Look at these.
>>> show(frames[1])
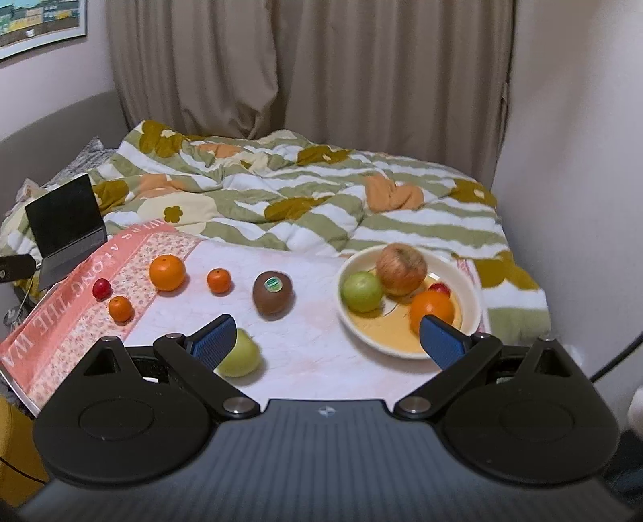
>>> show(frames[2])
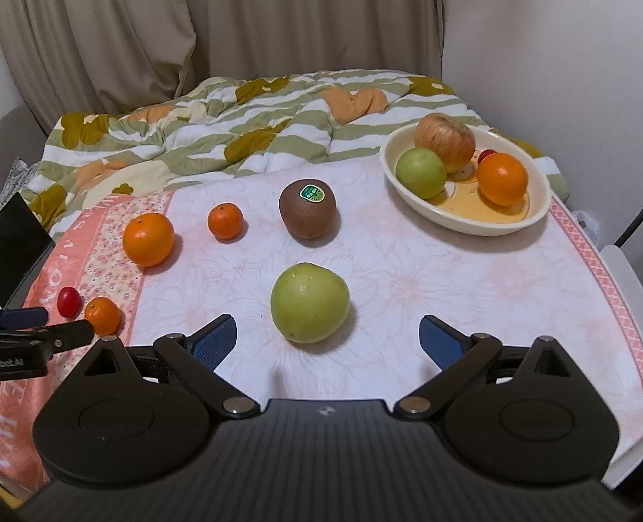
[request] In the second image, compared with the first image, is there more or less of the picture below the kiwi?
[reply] more
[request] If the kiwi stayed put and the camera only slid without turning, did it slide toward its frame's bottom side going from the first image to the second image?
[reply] yes
